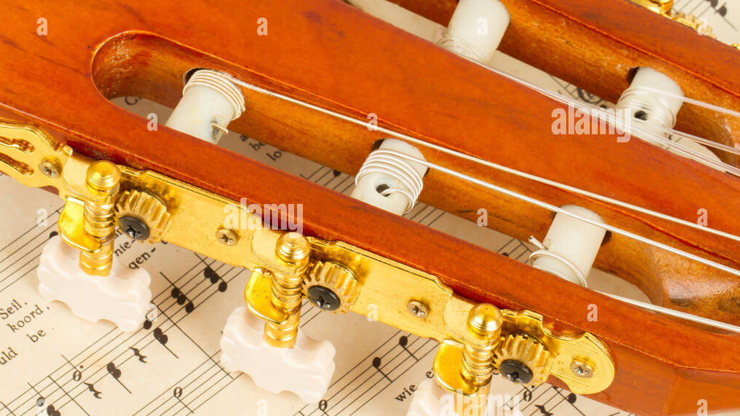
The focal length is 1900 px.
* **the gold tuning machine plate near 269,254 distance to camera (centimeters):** 30.1
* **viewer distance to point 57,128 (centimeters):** 30.4
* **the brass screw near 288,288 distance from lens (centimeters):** 30.5
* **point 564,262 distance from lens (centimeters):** 30.5
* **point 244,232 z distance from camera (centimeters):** 30.5
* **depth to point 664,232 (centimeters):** 30.9
